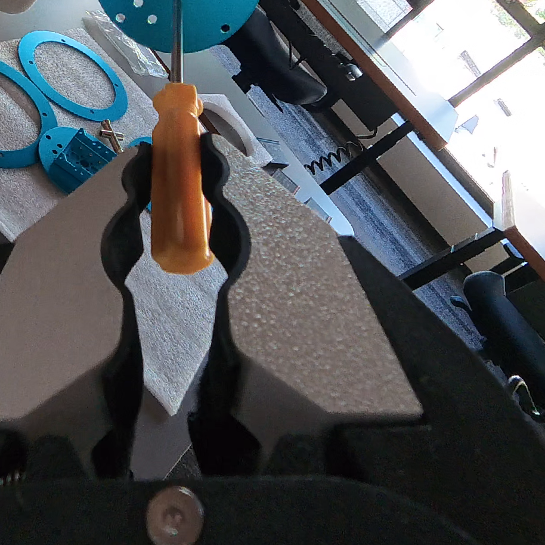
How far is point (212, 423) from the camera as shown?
0.34 meters

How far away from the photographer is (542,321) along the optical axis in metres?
1.42

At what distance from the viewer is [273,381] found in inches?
2.89

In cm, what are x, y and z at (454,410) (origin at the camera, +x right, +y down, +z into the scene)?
(2.3, 1.7, 7.5)

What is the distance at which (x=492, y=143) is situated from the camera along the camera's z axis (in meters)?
3.40

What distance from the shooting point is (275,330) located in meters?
0.08

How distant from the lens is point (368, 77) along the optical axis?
1365 mm

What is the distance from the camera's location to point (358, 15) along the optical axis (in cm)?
164.4

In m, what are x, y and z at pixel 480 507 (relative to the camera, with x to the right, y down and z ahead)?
(0.022, 0.025, 0.066)

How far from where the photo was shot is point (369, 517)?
0.192 ft

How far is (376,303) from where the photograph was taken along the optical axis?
8.8 cm
